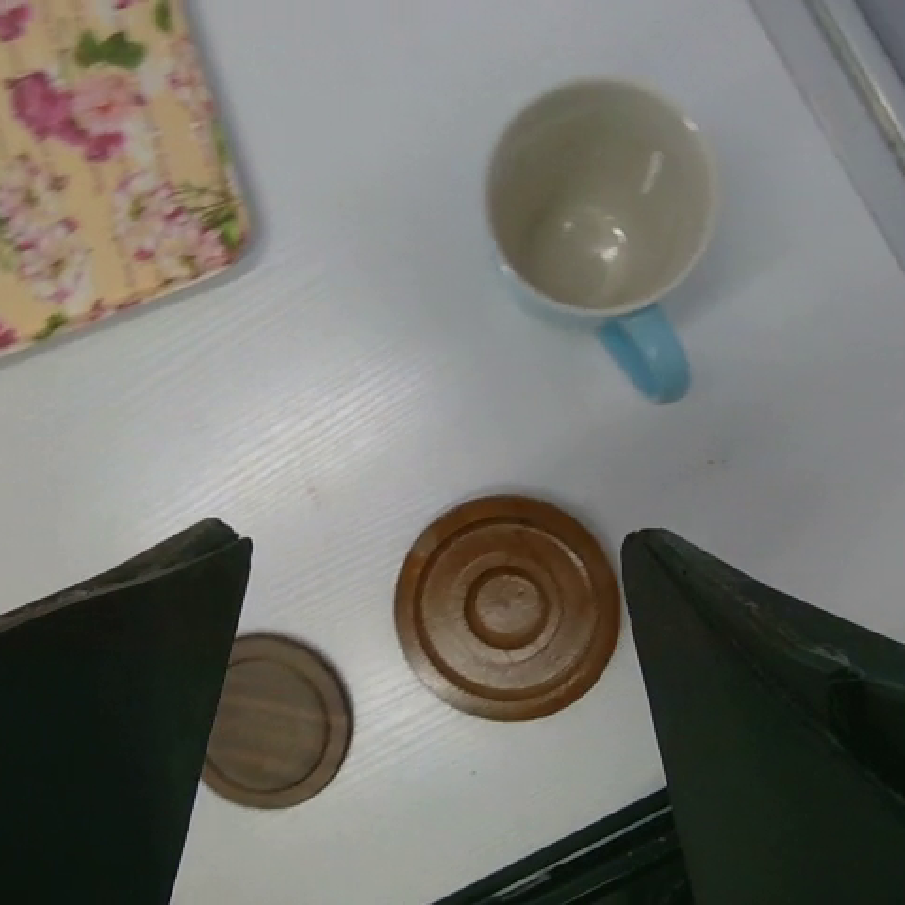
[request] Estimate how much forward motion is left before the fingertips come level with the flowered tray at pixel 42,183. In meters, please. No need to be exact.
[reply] approximately 0.26 meters
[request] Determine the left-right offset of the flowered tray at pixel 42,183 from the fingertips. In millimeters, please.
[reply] 203 millimeters to the left
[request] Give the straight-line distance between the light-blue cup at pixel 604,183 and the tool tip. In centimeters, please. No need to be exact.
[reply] approximately 23 centimeters
